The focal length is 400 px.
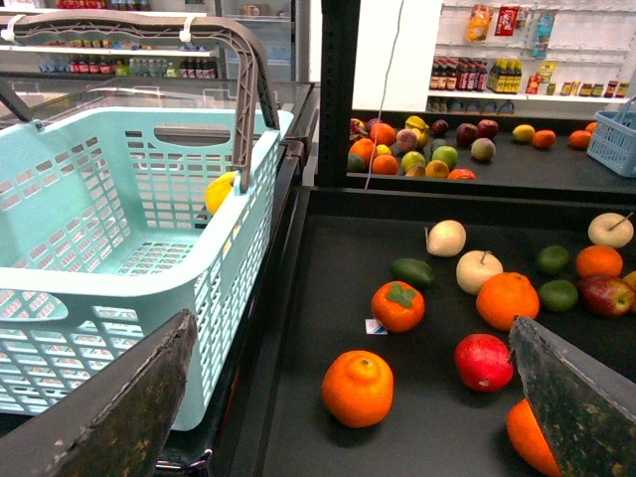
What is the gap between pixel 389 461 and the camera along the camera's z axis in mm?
472

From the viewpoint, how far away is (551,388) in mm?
86

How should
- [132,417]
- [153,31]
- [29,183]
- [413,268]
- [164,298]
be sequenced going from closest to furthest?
1. [132,417]
2. [164,298]
3. [153,31]
4. [29,183]
5. [413,268]

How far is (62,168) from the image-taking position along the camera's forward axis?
1.501 ft

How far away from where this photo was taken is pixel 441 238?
837mm

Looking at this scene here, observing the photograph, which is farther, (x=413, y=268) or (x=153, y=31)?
(x=413, y=268)

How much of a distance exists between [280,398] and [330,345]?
12.4cm

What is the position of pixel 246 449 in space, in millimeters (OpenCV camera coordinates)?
(-70, 205, 389)

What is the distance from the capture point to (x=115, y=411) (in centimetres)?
6.7

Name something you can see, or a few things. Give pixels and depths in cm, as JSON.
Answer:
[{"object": "teal basket", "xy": [119, 210], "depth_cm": 56.1}, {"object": "persimmon", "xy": [397, 306], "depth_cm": 63.4}]

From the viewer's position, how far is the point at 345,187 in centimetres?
103.3

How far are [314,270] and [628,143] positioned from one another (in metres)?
1.207

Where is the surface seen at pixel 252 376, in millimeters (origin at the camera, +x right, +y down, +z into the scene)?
(-76, 158, 469)

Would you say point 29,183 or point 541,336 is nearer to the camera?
point 541,336

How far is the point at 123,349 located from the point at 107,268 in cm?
31.5

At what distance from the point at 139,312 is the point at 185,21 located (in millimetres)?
220

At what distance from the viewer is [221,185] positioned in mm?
503

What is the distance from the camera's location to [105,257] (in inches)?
20.84
